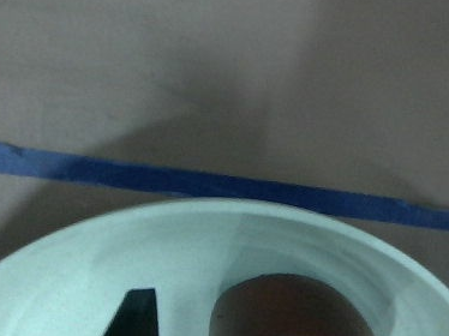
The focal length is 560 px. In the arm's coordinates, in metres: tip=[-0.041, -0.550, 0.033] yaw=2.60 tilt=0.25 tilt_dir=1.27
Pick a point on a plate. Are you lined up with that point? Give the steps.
Plate: at (33, 317)
Spot straight below the gripper: (313, 249)
Gap right in the picture ≈ -0.095 m
Gap up in the picture ≈ -0.023 m
Picture right, in the arm's axes = (cos(yaw), sin(yaw)) = (cos(2.60), sin(2.60)) = (-0.857, 0.516)
Picture up, in the arm's axes = (-sin(yaw), cos(yaw)) = (-0.516, -0.857)
Move = gap right × picture right + gap up × picture up = -0.095 × (-0.857, 0.516) + (-0.023) × (-0.516, -0.857) = (0.093, -0.029) m
Target = tip + move = (-0.041, -0.550) + (0.093, -0.029) = (0.052, -0.579) m
Distance to move = √(0.093² + (-0.029)²) = 0.097 m
Lined up (within 0.02 m)? 0.097 ≥ 0.02, so no
